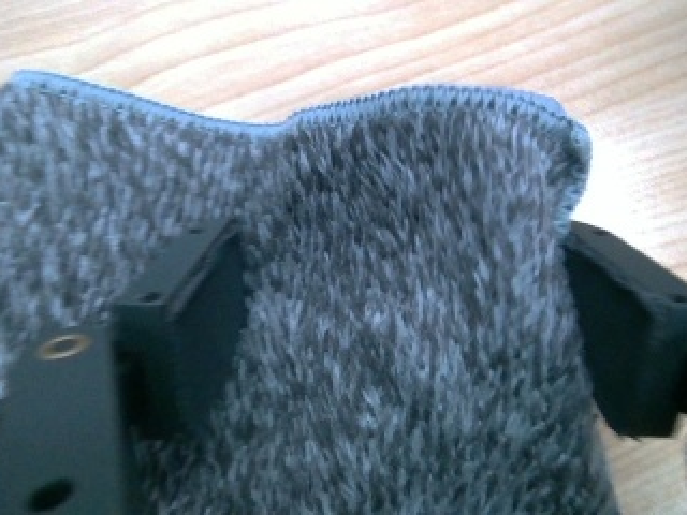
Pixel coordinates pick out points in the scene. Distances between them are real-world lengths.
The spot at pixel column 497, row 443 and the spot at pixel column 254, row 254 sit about 0.058 metres from each other.
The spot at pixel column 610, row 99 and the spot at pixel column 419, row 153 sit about 0.072 metres from each other.
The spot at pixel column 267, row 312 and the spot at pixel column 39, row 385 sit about 0.039 metres from each other.
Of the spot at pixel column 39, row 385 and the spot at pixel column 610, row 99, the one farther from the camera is the spot at pixel column 610, row 99.
